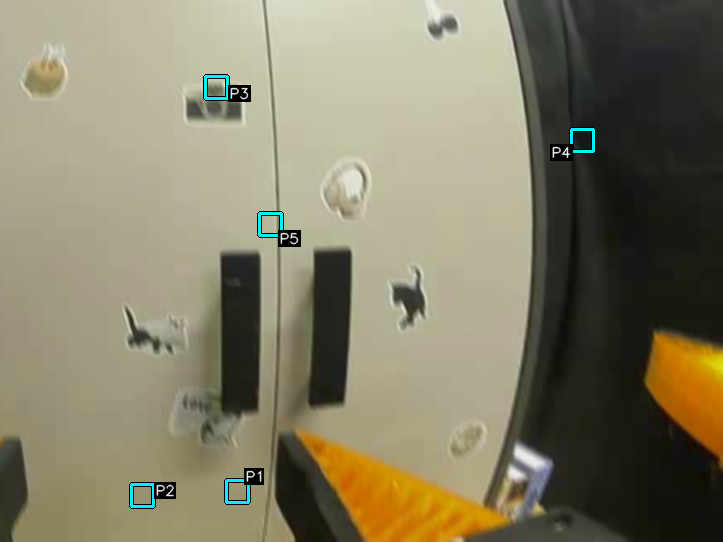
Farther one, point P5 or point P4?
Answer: point P4
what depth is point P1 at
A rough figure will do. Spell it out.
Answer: forty-five centimetres
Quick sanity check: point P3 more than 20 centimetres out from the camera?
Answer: yes
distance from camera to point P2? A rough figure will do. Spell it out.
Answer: forty-two centimetres
